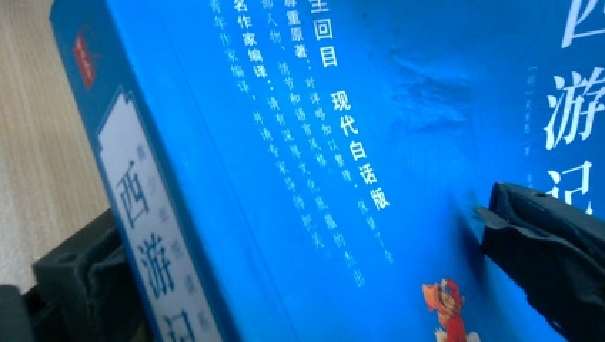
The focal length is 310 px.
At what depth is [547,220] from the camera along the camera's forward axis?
0.069 metres

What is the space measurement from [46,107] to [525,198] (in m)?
0.141

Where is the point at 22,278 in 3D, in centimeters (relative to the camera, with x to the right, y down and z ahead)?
(-6.0, 2.3, 6.7)

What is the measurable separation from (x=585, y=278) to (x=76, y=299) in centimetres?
9.4

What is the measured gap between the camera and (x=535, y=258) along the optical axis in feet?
0.221

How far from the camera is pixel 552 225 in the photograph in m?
0.068

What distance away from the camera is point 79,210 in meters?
0.087

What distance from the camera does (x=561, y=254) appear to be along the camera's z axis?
0.062 meters

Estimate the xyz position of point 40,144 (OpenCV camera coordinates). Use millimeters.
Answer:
(-78, -8, 91)

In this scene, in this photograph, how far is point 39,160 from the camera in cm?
8.8

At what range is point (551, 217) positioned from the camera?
6.8 cm

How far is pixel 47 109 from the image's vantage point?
3.87 inches

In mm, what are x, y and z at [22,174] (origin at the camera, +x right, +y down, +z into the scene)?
(-77, 1, 84)

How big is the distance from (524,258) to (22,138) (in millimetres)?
137

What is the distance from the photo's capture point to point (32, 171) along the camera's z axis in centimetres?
8.6
